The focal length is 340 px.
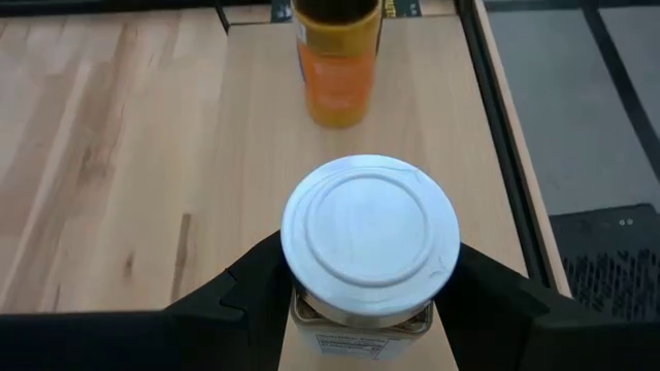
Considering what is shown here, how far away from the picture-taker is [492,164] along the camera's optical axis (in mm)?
227

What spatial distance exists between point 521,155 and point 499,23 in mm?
1391

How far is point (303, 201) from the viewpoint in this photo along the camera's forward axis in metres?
0.088

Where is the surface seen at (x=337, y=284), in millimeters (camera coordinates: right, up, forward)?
(1, -22, 76)

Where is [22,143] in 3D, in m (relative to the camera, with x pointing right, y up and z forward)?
(-0.391, 0.056, 0.419)

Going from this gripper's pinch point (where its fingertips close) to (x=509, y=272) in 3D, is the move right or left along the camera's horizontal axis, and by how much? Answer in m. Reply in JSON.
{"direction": "right", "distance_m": 0.030}

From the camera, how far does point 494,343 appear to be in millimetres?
69

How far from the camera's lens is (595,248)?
0.487 metres

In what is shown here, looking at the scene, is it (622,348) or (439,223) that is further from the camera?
(439,223)

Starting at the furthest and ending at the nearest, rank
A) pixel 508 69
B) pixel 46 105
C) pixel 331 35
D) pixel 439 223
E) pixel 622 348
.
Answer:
1. pixel 508 69
2. pixel 46 105
3. pixel 331 35
4. pixel 439 223
5. pixel 622 348

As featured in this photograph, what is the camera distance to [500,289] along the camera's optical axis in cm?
6.8

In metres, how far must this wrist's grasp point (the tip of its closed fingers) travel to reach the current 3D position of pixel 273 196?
0.123

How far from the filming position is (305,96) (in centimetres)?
23.2

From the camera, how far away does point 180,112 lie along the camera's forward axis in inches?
16.95

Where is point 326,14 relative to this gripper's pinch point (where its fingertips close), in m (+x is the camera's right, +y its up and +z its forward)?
(-0.013, 0.102, 0.052)

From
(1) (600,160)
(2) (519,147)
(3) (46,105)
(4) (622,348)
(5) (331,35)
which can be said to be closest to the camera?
(4) (622,348)

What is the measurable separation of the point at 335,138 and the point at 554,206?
117.2 cm

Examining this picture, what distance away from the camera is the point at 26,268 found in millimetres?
356

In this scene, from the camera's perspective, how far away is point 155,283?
346 millimetres

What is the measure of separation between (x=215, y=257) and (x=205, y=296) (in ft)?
0.503

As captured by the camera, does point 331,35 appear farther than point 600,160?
No

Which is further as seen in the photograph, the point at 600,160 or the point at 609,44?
the point at 609,44

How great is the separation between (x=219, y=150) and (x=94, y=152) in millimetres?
277

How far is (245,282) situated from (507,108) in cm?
43.4

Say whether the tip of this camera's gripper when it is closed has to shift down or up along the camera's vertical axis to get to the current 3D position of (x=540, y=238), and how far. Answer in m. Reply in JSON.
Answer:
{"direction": "down", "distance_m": 0.034}

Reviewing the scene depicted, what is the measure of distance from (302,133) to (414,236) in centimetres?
17.2

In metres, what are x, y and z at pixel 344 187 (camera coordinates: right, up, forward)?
(0.004, 0.000, 0.089)
